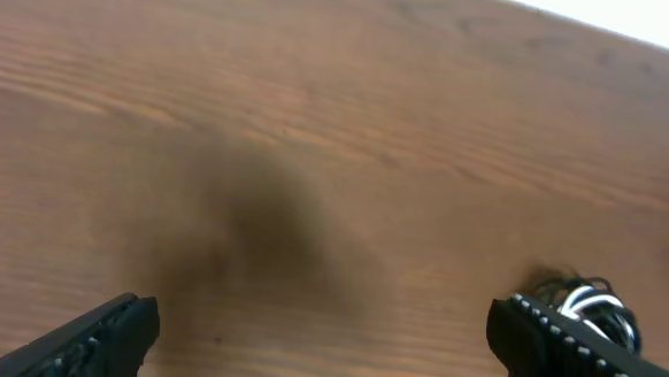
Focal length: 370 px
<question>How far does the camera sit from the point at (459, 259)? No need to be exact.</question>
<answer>31 centimetres</answer>
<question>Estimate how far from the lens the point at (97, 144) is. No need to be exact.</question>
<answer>26 centimetres</answer>
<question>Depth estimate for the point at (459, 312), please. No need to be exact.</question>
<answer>29 centimetres</answer>
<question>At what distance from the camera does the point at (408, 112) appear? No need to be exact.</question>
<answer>38 centimetres</answer>
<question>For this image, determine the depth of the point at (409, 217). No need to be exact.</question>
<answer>31 centimetres</answer>
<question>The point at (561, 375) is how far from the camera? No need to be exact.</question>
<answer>8 centimetres</answer>
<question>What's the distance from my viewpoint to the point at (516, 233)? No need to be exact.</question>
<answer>34 centimetres</answer>
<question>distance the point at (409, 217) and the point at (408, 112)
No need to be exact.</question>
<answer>12 centimetres</answer>
